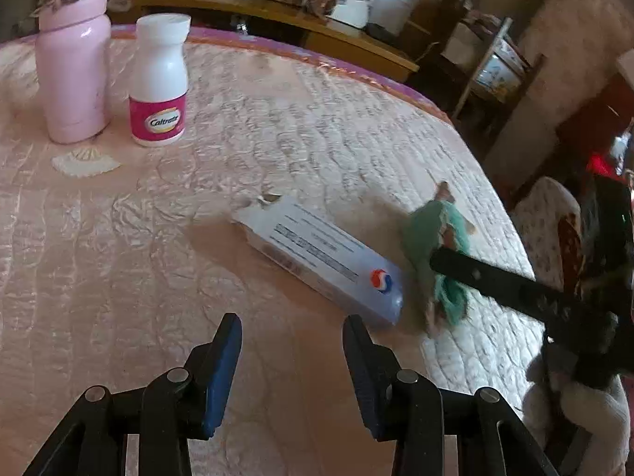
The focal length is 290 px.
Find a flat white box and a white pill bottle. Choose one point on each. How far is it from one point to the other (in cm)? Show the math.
Flat white box: pixel (322, 261), depth ~ 17.8 cm
White pill bottle: pixel (158, 85), depth ~ 16.8 cm
Offset in the image plane ~ 17.3 cm
Depth offset = 17.8 - 16.8 = 1.0 cm
Straight-line distance = sqrt(offset in the image plane**2 + depth offset**2) = sqrt(17.3**2 + 1.0**2) = 17.3 cm
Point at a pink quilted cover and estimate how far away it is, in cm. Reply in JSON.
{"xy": [62, 252], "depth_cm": 14.3}
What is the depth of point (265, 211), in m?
0.18
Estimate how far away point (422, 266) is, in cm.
20.8
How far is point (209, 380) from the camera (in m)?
0.07
